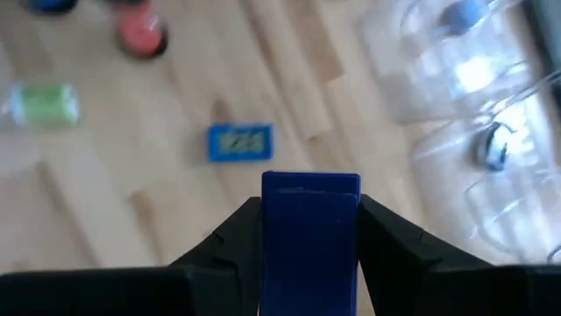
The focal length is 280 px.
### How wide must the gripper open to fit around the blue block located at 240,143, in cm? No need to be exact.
4

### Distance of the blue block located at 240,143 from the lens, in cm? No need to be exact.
28

